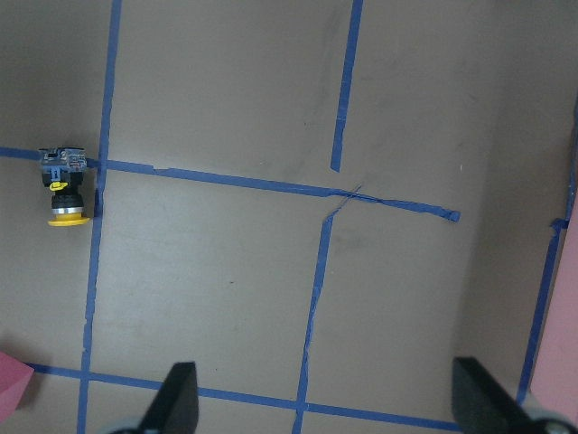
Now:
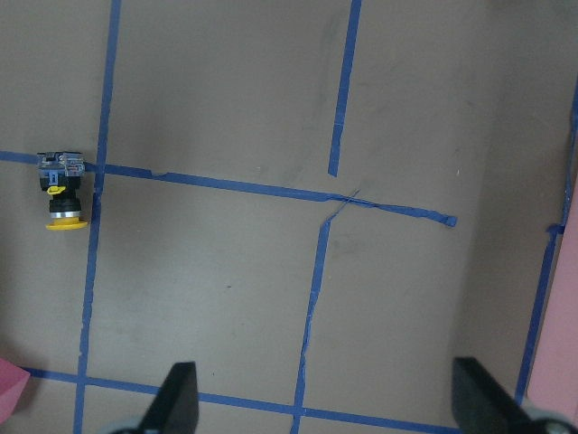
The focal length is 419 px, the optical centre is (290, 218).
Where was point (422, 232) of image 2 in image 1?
[425, 227]
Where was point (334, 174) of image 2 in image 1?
[337, 170]
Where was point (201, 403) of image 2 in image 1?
[204, 399]
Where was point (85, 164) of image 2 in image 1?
[87, 159]
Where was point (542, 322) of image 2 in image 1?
[545, 317]
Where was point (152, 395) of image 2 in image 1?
[153, 393]
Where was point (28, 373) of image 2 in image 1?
[32, 369]
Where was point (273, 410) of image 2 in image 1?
[276, 405]
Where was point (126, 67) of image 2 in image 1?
[128, 62]
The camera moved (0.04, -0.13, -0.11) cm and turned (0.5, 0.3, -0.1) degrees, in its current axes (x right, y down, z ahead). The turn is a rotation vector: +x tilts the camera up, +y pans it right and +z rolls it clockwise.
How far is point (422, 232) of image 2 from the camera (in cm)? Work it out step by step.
Match in image 1: (425, 227)
Lens distortion: small
With the camera's turn undone = (425, 227) rotated by (-0.5, -0.3, 0.1) degrees = (423, 231)
Parallax in x = 423 − 422 = 1 px, too small to triangulate
Depth ≈ 44.0 cm
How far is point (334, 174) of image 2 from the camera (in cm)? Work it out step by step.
Match in image 1: (337, 170)
Lens distortion: small
With the camera's turn undone = (337, 170) rotated by (-0.5, -0.3, 0.1) degrees = (335, 174)
Parallax in x = 335 − 334 = 1 px, too small to triangulate
Depth ≈ 43.7 cm
